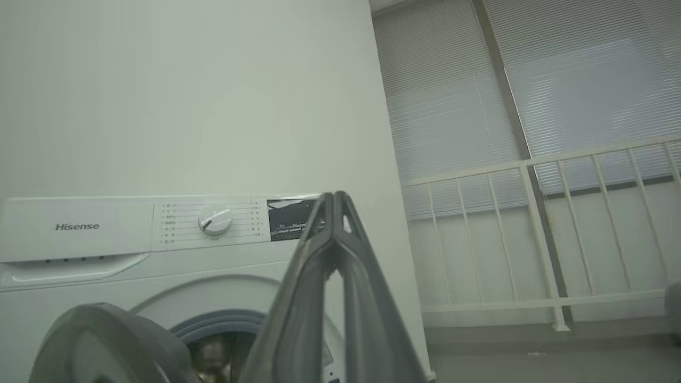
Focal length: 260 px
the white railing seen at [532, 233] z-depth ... 1591 millimeters
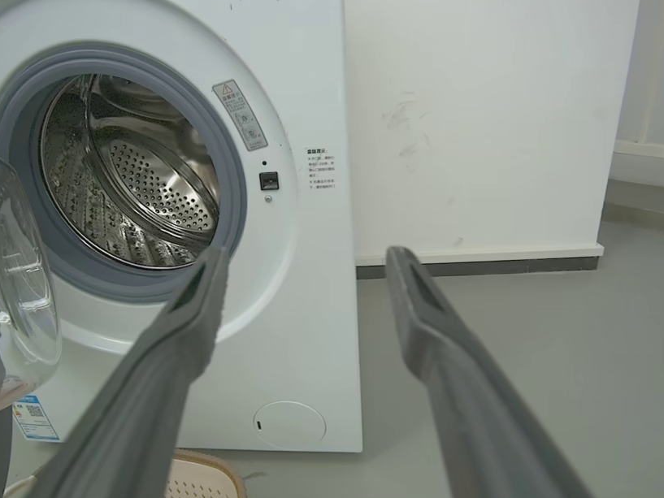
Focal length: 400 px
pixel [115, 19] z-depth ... 399 millimeters
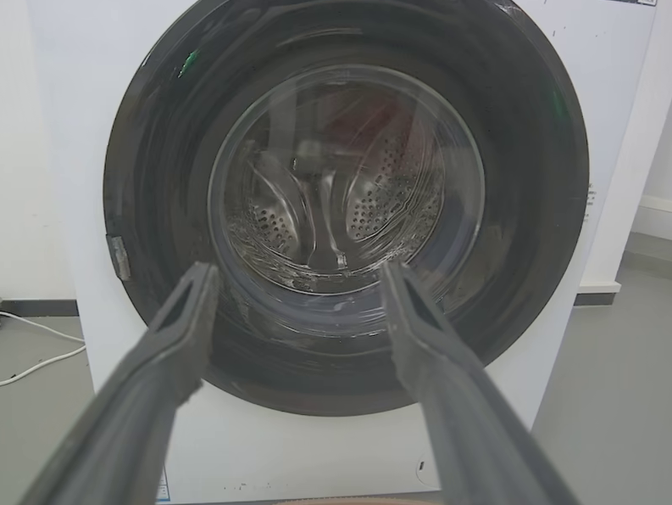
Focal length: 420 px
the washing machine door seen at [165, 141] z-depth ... 380 millimeters
